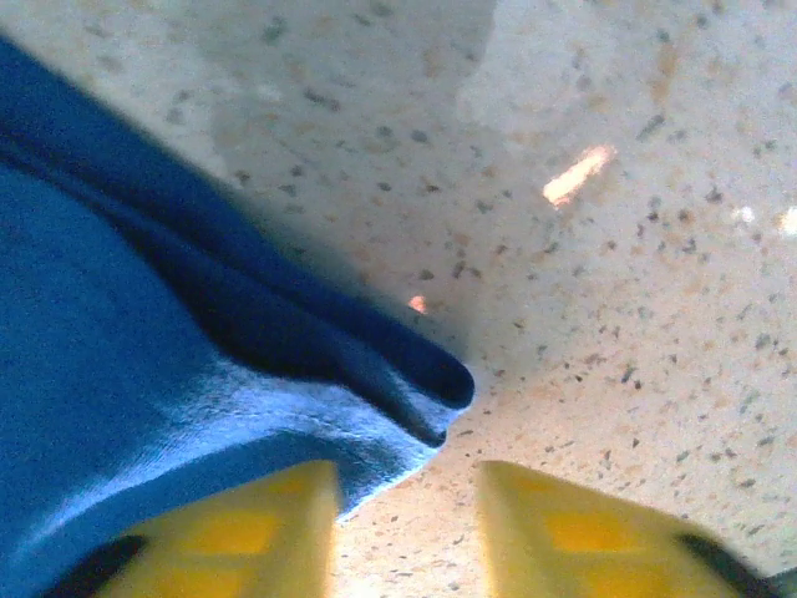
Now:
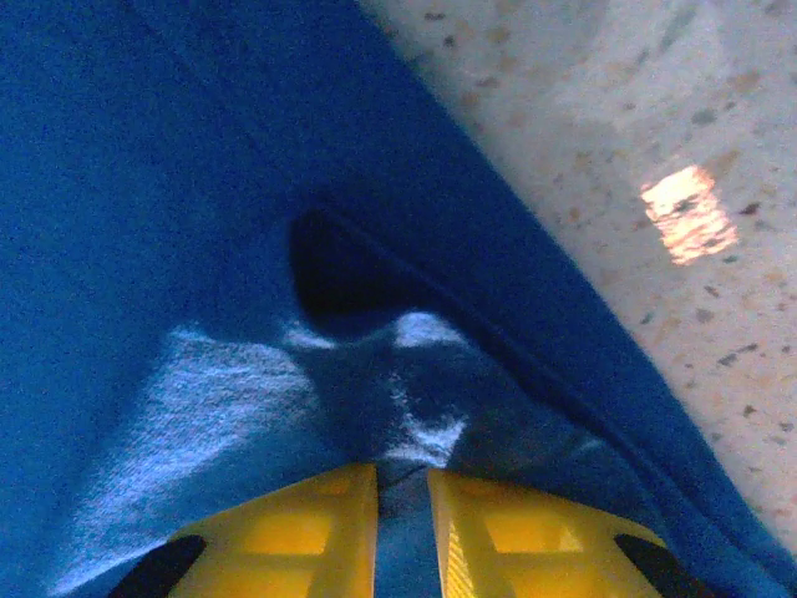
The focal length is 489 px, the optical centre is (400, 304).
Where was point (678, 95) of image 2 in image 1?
out of view
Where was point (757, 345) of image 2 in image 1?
[182, 90]
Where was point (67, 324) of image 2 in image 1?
out of view
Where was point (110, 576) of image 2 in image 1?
out of view
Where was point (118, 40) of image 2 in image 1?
out of view
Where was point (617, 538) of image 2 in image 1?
on the gripper
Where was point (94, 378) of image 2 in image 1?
out of view
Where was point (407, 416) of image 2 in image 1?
moved
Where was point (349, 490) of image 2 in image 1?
on the gripper
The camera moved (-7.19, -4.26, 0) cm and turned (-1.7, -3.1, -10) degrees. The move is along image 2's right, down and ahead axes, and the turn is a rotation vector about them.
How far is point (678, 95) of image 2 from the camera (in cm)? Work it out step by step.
Match in image 1: out of view, so can't triangulate
Estimated depth ≈ 5.2 cm
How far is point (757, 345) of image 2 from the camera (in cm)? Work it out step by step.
Match in image 1: (182, 90)
Lens distortion: small
With the camera's turn undone = (182, 90) rotated by (1.7, 3.1, 10) degrees = (251, 45)
Shift in x = 251 - 757 = -506 px
Pixels from centre = 251 - 400 = -149 px
Depth = (focal length × move right - pixels from centre × move ahead) / shift = (489 × (-7.19) - (-149) × 0) / (-506) = (-3515.91 - 0) / (-506) = -3515.91 / (-506) = 6.9 cm
